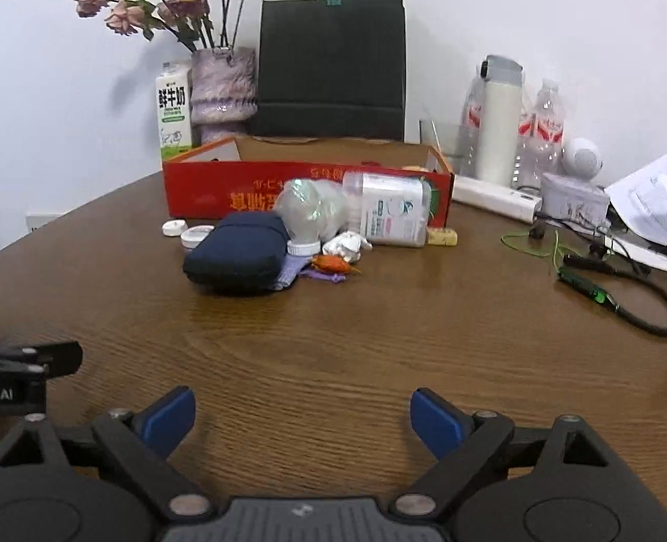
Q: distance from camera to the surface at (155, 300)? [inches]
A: The surface at (155, 300) sits about 11.0 inches away.
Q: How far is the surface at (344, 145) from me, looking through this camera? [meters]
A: About 0.602 meters from the camera.
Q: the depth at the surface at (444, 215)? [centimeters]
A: The depth is 39.9 centimeters.
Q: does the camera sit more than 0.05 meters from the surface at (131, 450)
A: Yes.
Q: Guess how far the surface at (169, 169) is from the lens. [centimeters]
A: Roughly 41.6 centimeters from the viewpoint.
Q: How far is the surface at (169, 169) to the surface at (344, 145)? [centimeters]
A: Estimated: 29.2 centimeters.
